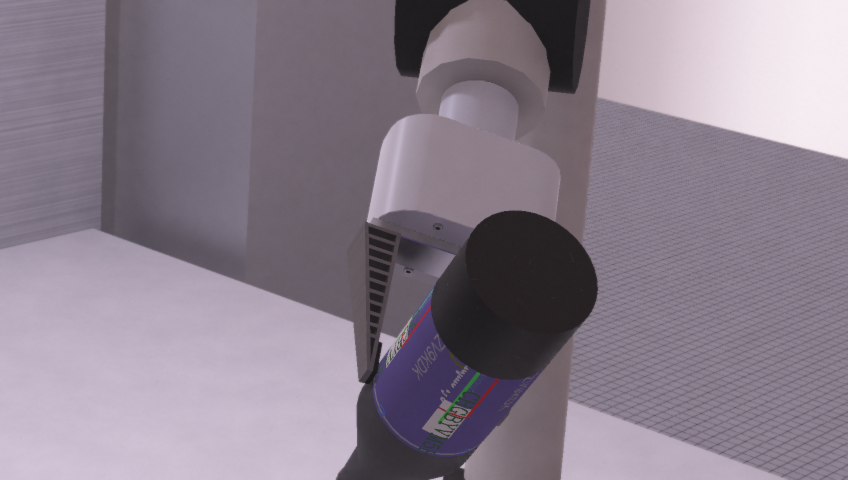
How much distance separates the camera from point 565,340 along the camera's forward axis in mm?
845

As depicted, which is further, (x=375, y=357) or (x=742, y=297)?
(x=742, y=297)

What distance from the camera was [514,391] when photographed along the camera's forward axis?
34.34 inches

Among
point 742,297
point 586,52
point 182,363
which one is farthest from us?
point 742,297

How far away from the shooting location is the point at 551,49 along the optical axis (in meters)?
1.042

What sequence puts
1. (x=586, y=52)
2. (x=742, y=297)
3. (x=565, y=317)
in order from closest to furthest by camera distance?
(x=565, y=317) → (x=586, y=52) → (x=742, y=297)

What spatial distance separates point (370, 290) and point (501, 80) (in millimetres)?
149

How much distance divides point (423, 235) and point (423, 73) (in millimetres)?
105

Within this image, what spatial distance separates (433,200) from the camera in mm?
959

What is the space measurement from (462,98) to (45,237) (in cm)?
140.3

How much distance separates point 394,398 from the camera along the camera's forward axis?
0.902 m

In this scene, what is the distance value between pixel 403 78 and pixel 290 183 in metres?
0.212

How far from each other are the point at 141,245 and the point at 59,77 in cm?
23.5

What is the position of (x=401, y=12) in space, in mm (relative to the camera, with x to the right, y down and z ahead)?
(-12, -118, 1047)

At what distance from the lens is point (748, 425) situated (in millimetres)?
3977

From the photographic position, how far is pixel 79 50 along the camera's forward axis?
7.585ft

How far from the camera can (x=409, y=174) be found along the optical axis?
968 mm

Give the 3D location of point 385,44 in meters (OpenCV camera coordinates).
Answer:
(-0.046, -0.231, 2.390)

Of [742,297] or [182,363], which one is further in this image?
[742,297]

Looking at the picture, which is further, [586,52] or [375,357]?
[586,52]

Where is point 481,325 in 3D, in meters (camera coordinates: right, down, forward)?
(0.024, 0.035, 0.833)

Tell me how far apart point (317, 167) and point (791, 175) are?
3.720 meters

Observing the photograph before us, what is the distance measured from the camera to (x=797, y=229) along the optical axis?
5.335 metres
